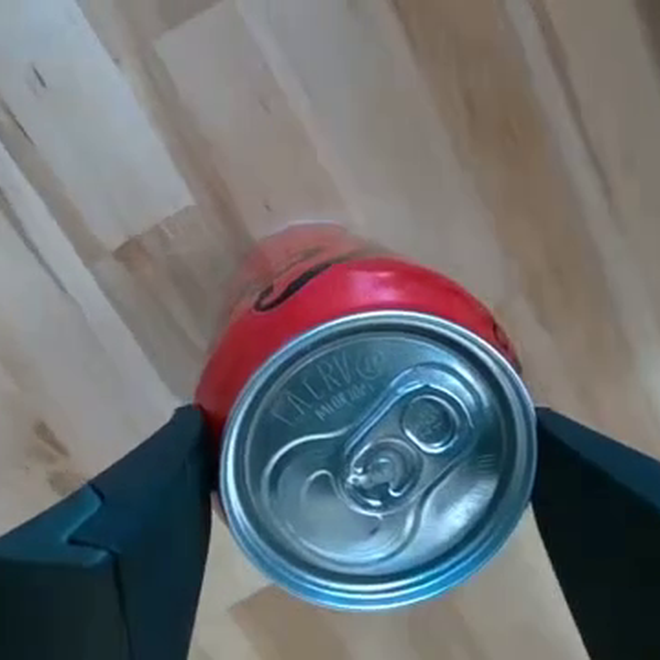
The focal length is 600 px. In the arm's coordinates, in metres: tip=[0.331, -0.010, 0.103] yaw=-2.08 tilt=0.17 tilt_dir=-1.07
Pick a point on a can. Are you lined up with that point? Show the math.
Can: at (363, 402)
Going straight down, the gripper lands at: (385, 433)
Gap right in the picture ≈ -0.005 m
Gap up in the picture ≈ 0.009 m
Picture right, in the arm's axes = (cos(yaw), sin(yaw)) = (cos(-2.08), sin(-2.08)) = (-0.487, -0.873)
Picture up, in the arm's axes = (-sin(yaw), cos(yaw)) = (0.873, -0.487)
Move = gap right × picture right + gap up × picture up = -0.005 × (-0.487, -0.873) + 0.009 × (0.873, -0.487) = (0.010, 0.000) m
Goal = tip + move = (0.331, -0.010) + (0.010, 0.000) = (0.341, -0.010) m
Length of the move = √(0.010² + 0.000²) = 0.010 m
Lined up (within 0.02 m)? 0.010 < 0.02, so yes
